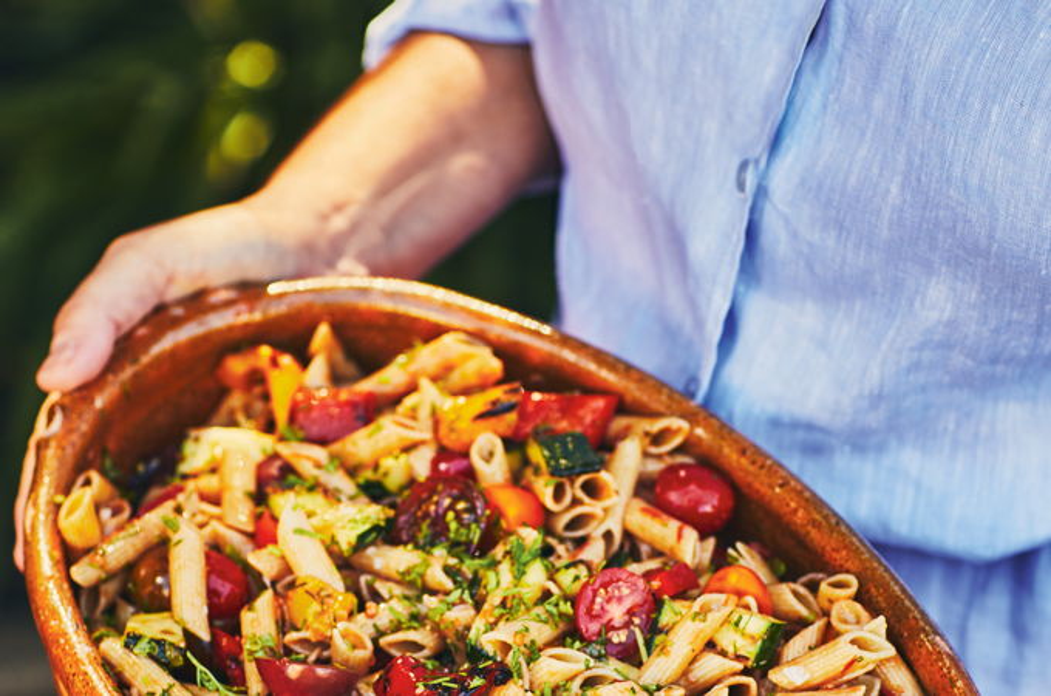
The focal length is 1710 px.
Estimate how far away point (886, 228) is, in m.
0.631
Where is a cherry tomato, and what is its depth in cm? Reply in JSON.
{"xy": [444, 515], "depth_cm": 62.8}
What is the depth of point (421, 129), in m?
0.769
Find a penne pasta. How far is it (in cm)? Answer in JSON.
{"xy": [189, 579], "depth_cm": 60.8}
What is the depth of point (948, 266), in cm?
62.7
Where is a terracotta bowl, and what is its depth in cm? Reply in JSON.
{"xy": [374, 333], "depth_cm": 70.3}
